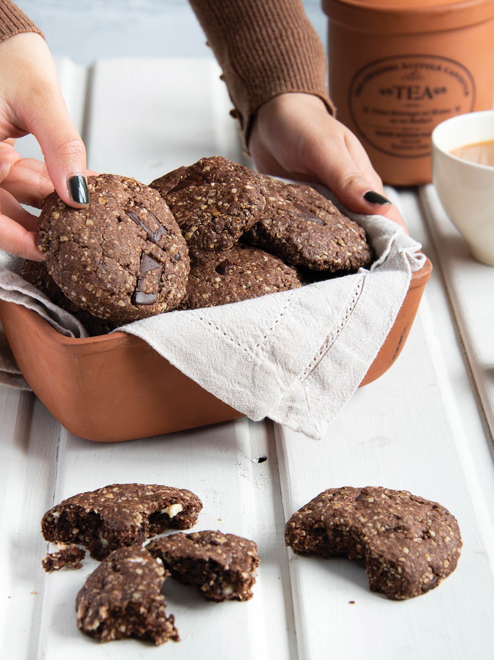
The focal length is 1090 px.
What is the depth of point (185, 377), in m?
0.595
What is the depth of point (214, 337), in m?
0.579
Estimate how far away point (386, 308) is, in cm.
60.8
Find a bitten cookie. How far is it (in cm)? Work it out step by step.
Location: (381, 536)
Edge pixels: (294, 514), (459, 555)
Span in pixels = √((459 − 294)² + (555 − 514)²) = 170 px
Real span ≈ 8.5 cm
Depth = focal length × real span ÷ span in pixels = 1090 × 8.5 ÷ 170 = 54.5 cm
